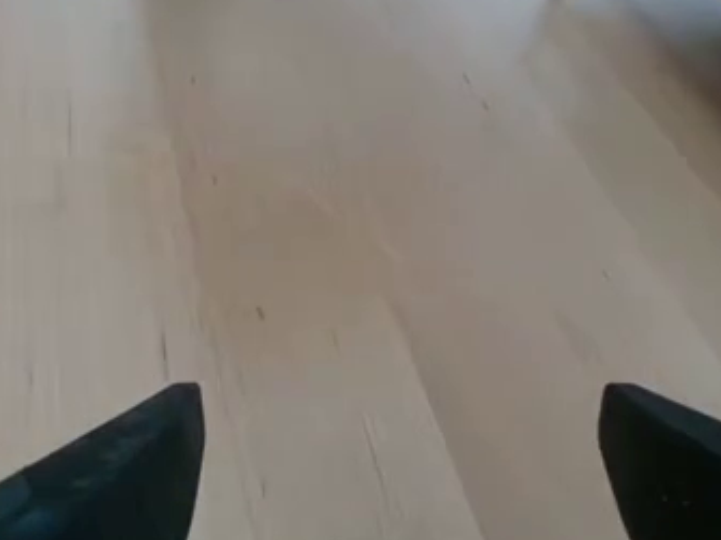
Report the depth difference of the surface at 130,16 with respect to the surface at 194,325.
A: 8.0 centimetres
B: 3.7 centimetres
A
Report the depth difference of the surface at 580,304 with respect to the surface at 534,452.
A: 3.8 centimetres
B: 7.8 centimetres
A
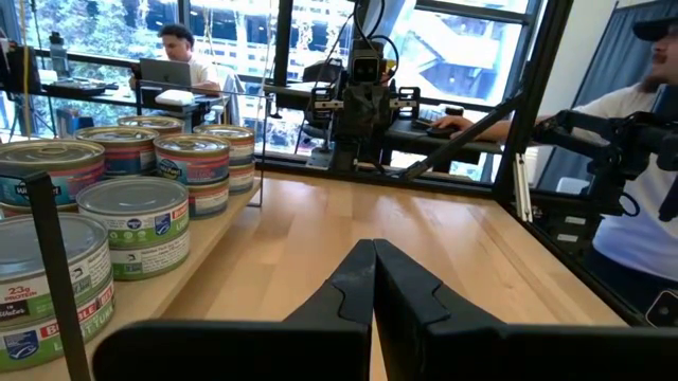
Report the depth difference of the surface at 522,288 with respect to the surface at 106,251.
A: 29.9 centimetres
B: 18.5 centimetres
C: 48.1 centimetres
B
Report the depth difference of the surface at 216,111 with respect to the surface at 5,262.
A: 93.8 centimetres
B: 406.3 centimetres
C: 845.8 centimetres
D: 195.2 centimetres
D
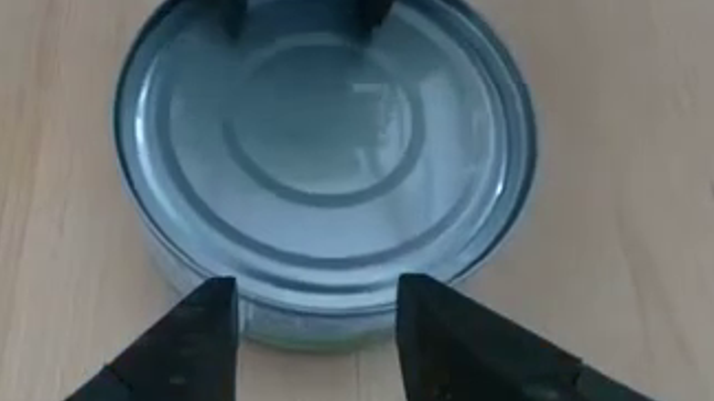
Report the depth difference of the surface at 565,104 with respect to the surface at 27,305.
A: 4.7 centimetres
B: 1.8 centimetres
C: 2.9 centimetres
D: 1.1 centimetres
A
